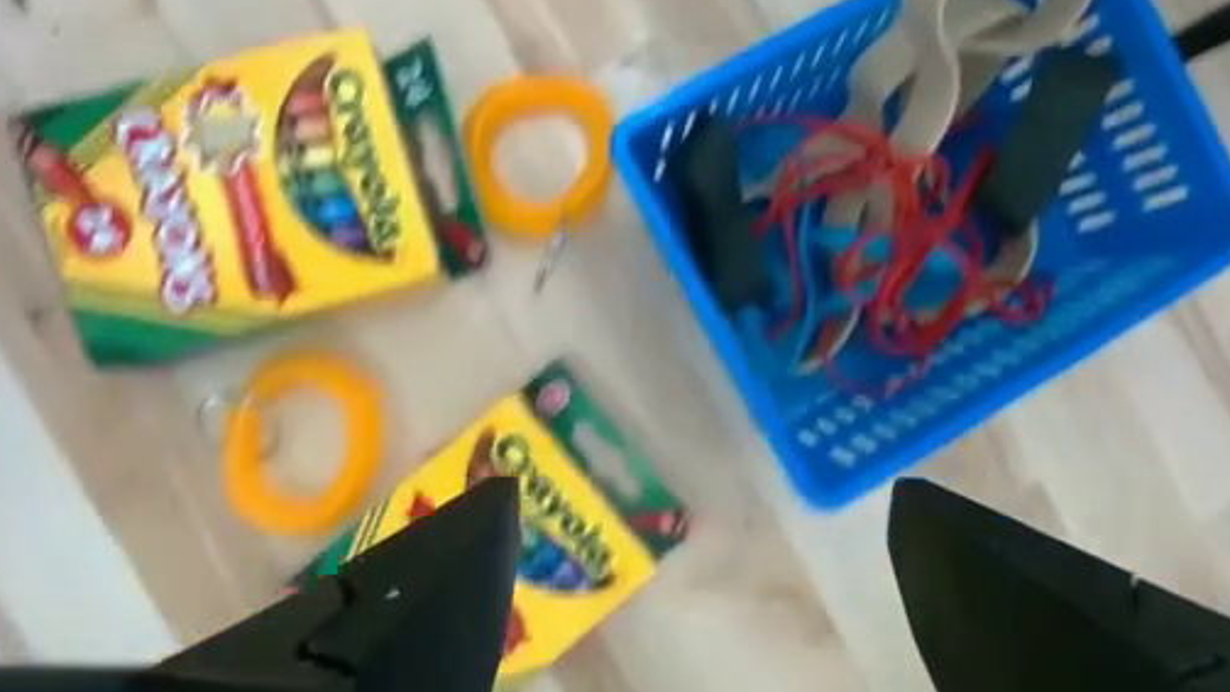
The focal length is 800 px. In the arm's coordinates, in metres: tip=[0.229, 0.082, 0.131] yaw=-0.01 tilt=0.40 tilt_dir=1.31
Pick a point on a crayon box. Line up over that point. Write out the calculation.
Crayon box: pixel (600, 507)
Spot straight below the gripper: (616, 443)
Gap right in the picture: about -0.006 m
Gap up in the picture: about -0.020 m
Picture right, in the arm's axes = (cos(yaw), sin(yaw)) = (cos(-0.01), sin(-0.01)) = (1.000, -0.010)
Picture up, in the arm's axes = (-sin(yaw), cos(yaw)) = (0.010, 1.000)
Move = gap right * picture right + gap up * picture up = -0.006 * (1.000, -0.010) + (-0.020) * (0.010, 1.000) = (-0.006, -0.020) m
Target = tip + move = (0.229, 0.082) + (-0.006, -0.020) = (0.223, 0.062) m
Length of the move = sqrt((-0.006)^2 + (-0.020)^2) = 0.021 m
Lined up before moving (within 0.02 m)? 0.021 >= 0.02, so no
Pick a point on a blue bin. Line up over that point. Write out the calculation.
Blue bin: pixel (1150, 221)
Spot straight below the gripper: (616, 443)
Gap right in the picture: about 0.160 m
Gap up in the picture: about 0.069 m
Picture right, in the arm's axes = (cos(yaw), sin(yaw)) = (cos(-0.01), sin(-0.01)) = (1.000, -0.010)
Picture up, in the arm's axes = (-sin(yaw), cos(yaw)) = (0.010, 1.000)
Move = gap right * picture right + gap up * picture up = 0.160 * (1.000, -0.010) + 0.069 * (0.010, 1.000) = (0.161, 0.067) m
Target = tip + move = (0.229, 0.082) + (0.161, 0.067) = (0.390, 0.149) m
Length of the move = sqrt(0.161^2 + 0.067^2) = 0.174 m
Lined up before moving (within 0.02 m)? 0.174 >= 0.02, so no
